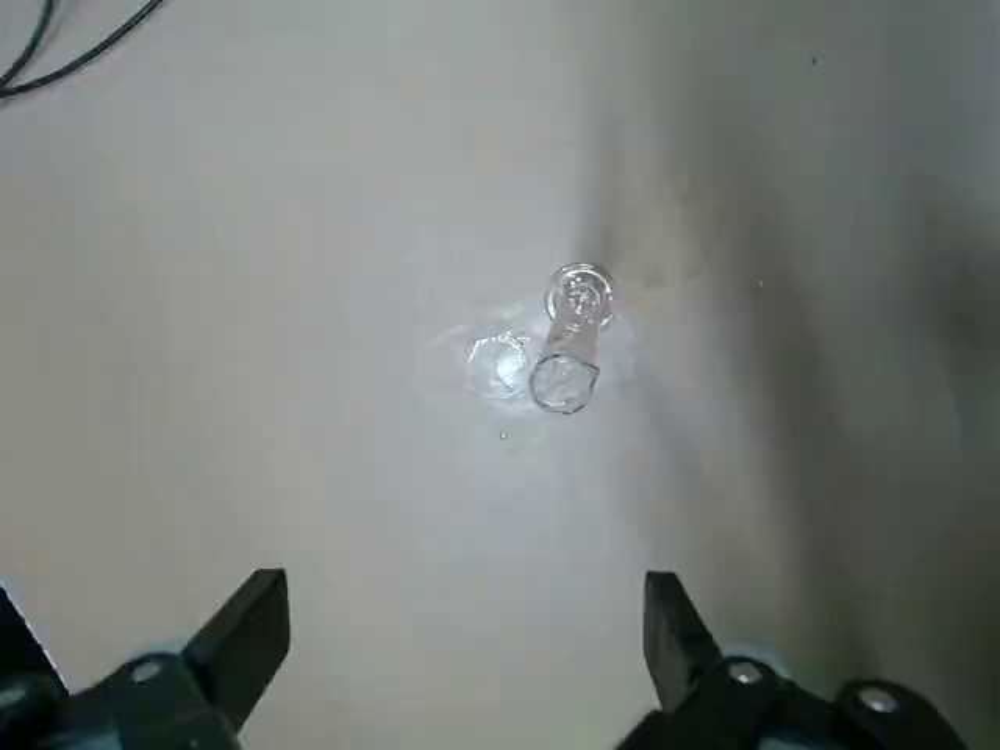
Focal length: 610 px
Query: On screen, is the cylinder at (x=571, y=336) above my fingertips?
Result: Yes.
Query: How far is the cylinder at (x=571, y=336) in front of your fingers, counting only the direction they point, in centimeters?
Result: About 37 centimeters.
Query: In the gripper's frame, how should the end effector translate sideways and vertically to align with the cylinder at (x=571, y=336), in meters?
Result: It's 0.06 meters to the right and 0.04 meters up.
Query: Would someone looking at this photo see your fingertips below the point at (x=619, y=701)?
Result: No.
